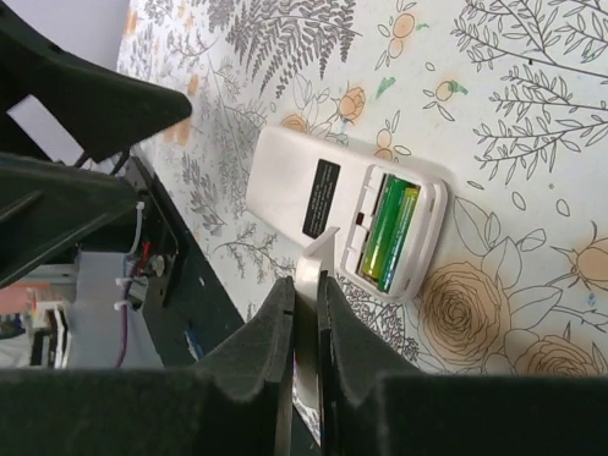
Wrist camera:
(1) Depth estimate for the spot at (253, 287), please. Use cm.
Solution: 30.5
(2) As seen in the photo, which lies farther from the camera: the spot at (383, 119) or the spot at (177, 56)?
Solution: spot at (177, 56)
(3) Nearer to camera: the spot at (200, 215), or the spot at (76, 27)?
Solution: spot at (200, 215)
